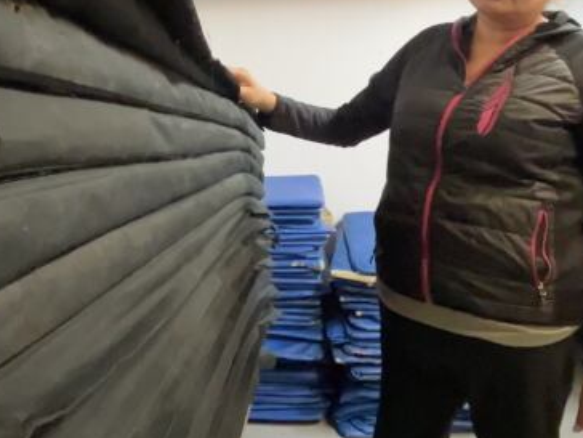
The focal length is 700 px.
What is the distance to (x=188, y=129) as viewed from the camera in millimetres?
683

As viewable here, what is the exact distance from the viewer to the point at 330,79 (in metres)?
3.60

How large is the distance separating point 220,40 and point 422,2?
39.5 inches

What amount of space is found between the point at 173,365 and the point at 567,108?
0.97 metres

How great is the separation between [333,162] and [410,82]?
2.17 metres

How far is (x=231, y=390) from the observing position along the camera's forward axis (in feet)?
2.90

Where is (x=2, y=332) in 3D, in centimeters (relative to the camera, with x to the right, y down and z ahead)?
(-12, 5, 28)

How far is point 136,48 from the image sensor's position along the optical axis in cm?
53

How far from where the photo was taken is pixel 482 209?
1.33m

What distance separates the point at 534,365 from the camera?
1363 mm

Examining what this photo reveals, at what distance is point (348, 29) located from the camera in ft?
11.7

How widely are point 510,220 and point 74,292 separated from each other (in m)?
1.08

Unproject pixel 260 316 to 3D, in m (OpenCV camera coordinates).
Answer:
(-0.06, 0.17, 1.22)

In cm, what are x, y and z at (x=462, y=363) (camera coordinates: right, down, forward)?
(31, 27, 140)

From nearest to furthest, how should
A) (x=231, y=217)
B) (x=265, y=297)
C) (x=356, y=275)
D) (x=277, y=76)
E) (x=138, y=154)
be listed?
1. (x=138, y=154)
2. (x=231, y=217)
3. (x=265, y=297)
4. (x=356, y=275)
5. (x=277, y=76)

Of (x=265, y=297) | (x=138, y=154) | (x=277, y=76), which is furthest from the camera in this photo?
(x=277, y=76)

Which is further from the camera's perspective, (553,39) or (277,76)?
(277,76)

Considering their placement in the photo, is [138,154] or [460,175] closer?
[138,154]

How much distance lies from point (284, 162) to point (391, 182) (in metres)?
2.23

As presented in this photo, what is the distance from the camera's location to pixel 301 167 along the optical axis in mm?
3655

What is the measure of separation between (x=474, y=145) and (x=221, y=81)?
1.78 feet

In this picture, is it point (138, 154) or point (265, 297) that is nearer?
point (138, 154)

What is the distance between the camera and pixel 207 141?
78 cm
